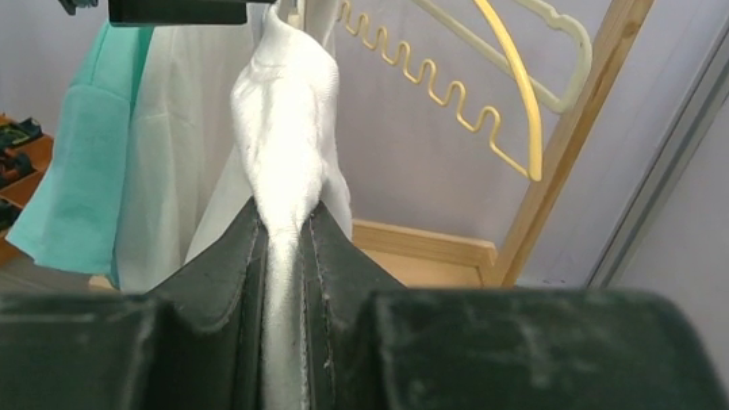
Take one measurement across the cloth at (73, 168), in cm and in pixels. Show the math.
True size ≈ 17.6 cm
Opposite edges: (57, 268), (96, 37)
Size in pixels = √((96 - 57)² + (268 - 37)²) = 234 px
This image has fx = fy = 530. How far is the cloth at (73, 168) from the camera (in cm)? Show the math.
Distance from the camera = focal length × true size / size in pixels = 530 × 17.6 / 234 = 39.9 cm
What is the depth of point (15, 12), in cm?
97.7
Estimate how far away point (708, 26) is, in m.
0.653
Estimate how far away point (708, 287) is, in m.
0.579
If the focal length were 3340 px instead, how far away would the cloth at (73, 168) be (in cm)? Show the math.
Distance from the camera = focal length × true size / size in pixels = 3340 × 17.6 / 234 = 251.2 cm
